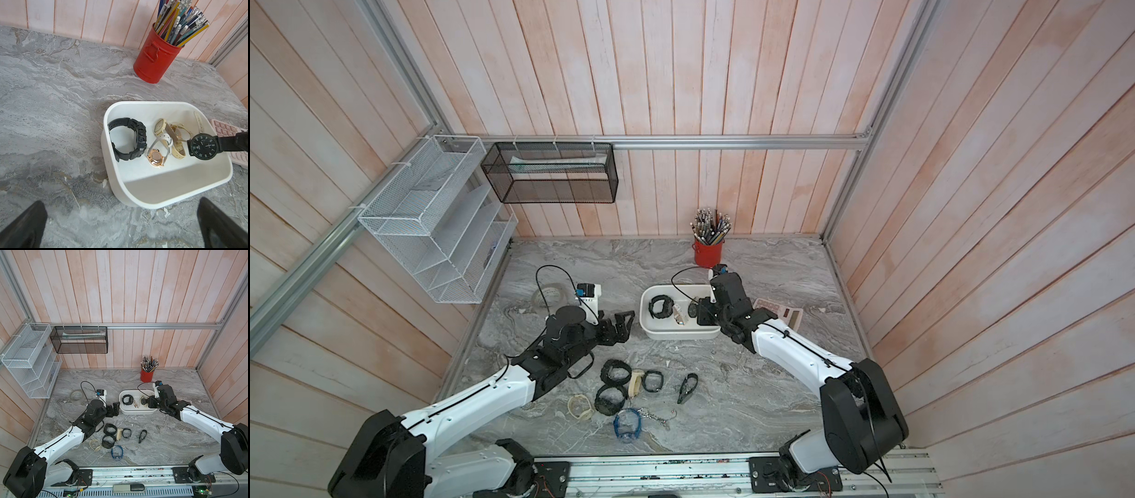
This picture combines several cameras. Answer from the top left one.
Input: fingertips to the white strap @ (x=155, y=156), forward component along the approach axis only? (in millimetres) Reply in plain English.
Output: About 176 mm, forward only.
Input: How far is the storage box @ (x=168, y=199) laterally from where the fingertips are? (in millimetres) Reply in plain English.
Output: 61 mm right to line up with the storage box @ (x=168, y=199).
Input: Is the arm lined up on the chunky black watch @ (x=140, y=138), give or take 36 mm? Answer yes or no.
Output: No
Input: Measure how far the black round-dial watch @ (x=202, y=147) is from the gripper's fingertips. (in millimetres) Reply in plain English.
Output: I estimate 193 mm.
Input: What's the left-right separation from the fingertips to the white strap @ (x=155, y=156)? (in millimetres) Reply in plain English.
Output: Maybe 66 mm right.
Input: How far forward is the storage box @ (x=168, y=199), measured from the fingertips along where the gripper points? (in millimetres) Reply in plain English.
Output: Estimated 73 mm.
